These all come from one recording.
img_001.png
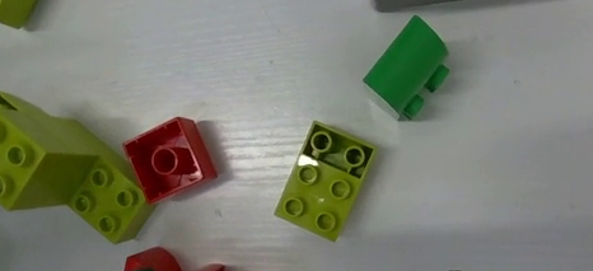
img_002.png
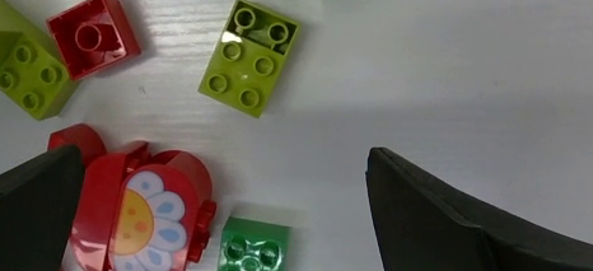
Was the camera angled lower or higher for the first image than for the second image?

Higher

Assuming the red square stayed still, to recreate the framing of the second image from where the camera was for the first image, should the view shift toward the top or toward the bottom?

Toward the bottom

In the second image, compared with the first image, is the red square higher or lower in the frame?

Higher

